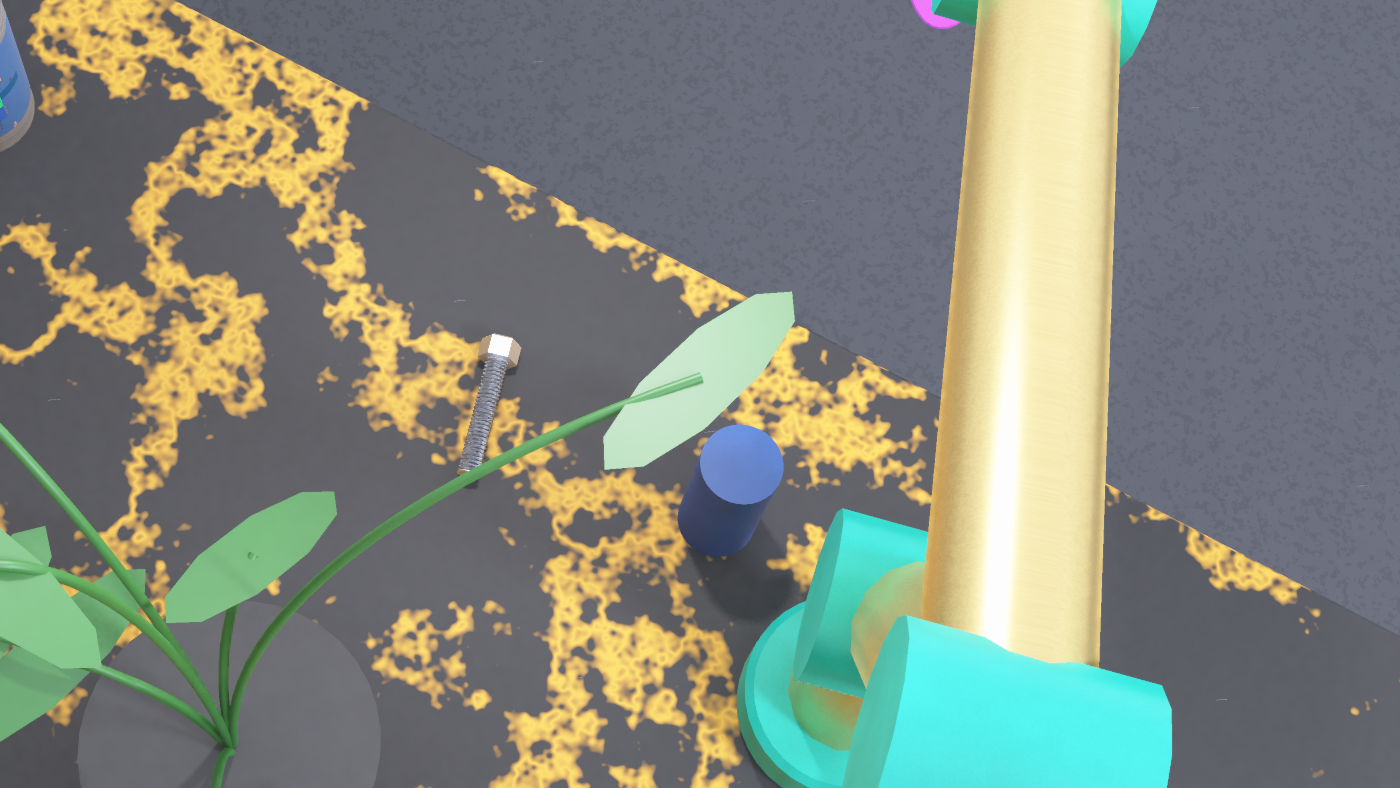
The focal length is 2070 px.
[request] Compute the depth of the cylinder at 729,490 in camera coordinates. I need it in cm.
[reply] approximately 101.0 cm
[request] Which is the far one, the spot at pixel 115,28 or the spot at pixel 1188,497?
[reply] the spot at pixel 1188,497
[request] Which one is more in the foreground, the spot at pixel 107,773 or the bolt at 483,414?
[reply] the spot at pixel 107,773
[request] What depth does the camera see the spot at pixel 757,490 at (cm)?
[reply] approximately 101.2 cm
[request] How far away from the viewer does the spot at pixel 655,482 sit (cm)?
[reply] approximately 110.1 cm
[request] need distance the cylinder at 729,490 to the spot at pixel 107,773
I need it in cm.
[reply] approximately 31.6 cm
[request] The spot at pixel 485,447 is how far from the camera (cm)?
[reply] approximately 108.5 cm
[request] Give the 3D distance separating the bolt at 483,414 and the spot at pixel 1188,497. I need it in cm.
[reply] approximately 112.5 cm
